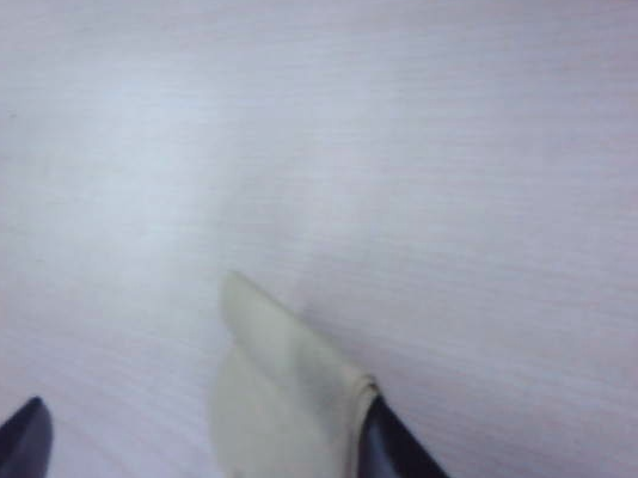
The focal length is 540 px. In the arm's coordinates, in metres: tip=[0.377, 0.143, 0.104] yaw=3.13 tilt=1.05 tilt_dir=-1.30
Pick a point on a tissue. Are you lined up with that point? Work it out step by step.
Tissue: pixel (278, 387)
Spot straight below the gripper: (326, 421)
Gap right in the image ≈ -0.016 m
Gap up in the image ≈ 0.009 m
Image right, in the arm's axes = (cos(yaw), sin(yaw)) = (cos(3.13), sin(3.13)) = (-1.000, 0.012)
Image up, in the arm's axes = (-sin(yaw), cos(yaw)) = (-0.012, -1.000)
Move = gap right · image right + gap up · image up = -0.016 · (-1.000, 0.012) + 0.009 · (-0.012, -1.000) = (0.016, -0.009) m
Target = tip + move = (0.377, 0.143) + (0.016, -0.009) = (0.393, 0.134) m
Length of the move = √(0.016² + (-0.009)²) = 0.018 m
Lined up (within 0.02 m)? 0.018 < 0.02, so yes
